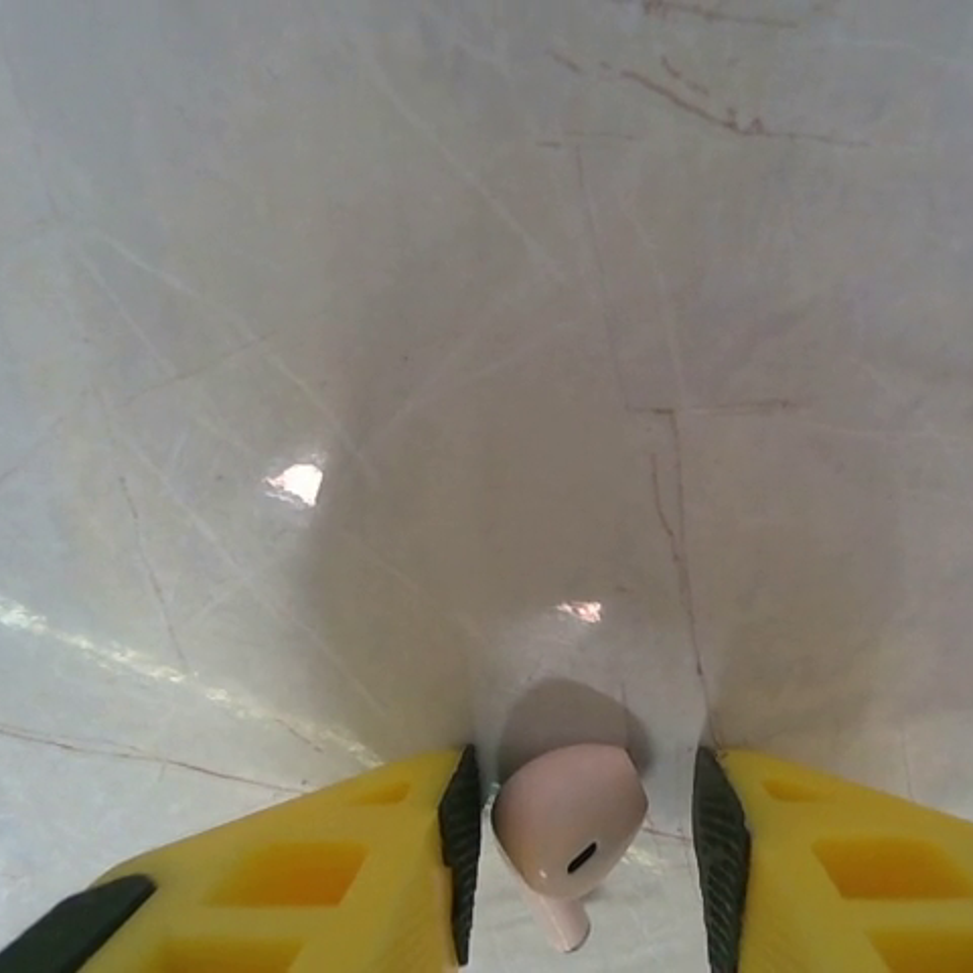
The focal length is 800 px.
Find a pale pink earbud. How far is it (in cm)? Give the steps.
Pixel: (572, 809)
Edge pixels: (518, 873), (647, 805)
Apparent span = √((647 - 518)² + (873 - 805)²) = 146 px
Actual span ≈ 1.6 cm
Distance = focal length · actual span / apparent span = 800 · 1.6 / 146 = 8.8 cm
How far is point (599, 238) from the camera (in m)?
0.064
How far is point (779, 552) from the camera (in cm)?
7.7
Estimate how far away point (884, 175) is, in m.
0.061
